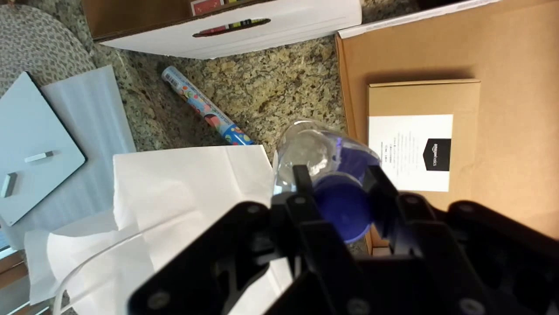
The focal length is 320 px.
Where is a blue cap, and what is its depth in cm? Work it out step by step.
Location: (340, 196)
Endpoints: (324, 177), (364, 233)
Apparent size = √((364 - 324)² + (233 - 177)²) = 69 px
Actual size ≈ 3.2 cm
Depth = focal length × actual size / apparent size = 320 × 3.2 / 69 = 14.8 cm
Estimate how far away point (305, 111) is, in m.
0.591
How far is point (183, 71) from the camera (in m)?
0.639
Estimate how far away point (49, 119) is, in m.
0.597
